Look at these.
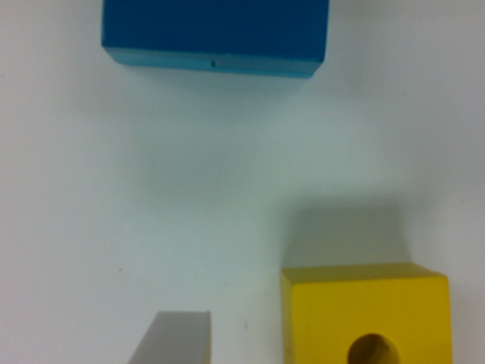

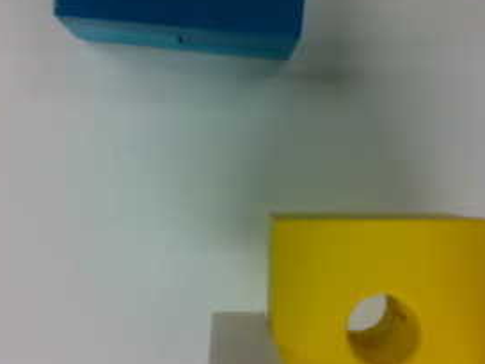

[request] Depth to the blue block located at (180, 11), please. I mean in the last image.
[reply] It's about 14.8 centimeters away.
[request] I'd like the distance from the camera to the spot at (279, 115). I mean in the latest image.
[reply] 17.9 centimeters or so.
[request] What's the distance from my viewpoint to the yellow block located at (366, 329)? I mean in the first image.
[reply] About 15.8 centimeters from the camera.
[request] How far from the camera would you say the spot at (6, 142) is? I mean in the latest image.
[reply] About 17.5 centimeters from the camera.
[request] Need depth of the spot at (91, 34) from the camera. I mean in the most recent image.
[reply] It's roughly 16.7 centimeters from the lens.
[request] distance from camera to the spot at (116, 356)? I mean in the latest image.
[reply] Around 17.7 centimeters.
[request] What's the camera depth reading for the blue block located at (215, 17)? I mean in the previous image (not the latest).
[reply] Depth: 15.6 centimeters.
